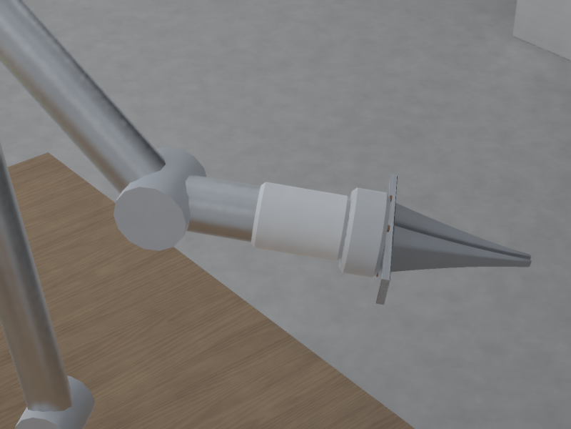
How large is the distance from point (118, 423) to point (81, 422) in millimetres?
155

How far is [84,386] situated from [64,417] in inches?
1.73

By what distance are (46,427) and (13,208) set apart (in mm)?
209

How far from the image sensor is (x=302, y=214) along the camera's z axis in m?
0.83

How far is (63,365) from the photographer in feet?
3.35

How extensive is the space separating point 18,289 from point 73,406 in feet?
0.46

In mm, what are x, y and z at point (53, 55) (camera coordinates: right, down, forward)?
(-162, -111, 818)

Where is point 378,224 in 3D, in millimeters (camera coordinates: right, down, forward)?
(65, 7, 823)

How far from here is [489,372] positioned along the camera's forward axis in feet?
7.56

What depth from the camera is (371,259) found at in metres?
0.83

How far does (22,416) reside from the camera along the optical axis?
102.9 centimetres

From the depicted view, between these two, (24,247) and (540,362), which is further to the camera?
(540,362)

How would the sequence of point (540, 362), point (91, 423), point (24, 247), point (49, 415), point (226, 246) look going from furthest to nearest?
point (226, 246)
point (540, 362)
point (91, 423)
point (49, 415)
point (24, 247)

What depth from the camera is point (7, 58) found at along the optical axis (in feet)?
2.68

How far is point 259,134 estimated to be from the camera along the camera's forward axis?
3093mm

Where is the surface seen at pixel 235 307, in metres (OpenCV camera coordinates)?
(-0.057, 0.107, 1.356)

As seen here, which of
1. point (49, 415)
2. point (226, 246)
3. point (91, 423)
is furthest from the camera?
point (226, 246)

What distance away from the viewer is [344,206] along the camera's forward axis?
0.84 m

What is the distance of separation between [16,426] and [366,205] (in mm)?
400

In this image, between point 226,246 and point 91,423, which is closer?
point 91,423

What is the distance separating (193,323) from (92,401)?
279 mm

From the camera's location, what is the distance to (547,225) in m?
2.74

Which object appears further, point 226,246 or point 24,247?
point 226,246
